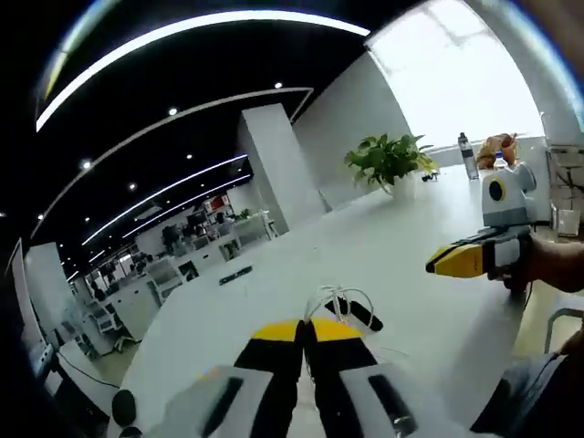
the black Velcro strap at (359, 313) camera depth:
0.26 metres
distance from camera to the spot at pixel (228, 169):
4.96 metres
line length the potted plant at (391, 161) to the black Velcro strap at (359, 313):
0.72 metres
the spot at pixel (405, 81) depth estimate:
1.53 metres
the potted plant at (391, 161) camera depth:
0.75 metres
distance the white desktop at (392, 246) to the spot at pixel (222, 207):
5.18 metres
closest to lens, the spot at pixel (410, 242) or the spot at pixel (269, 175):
the spot at pixel (410, 242)
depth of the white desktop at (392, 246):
0.45 metres
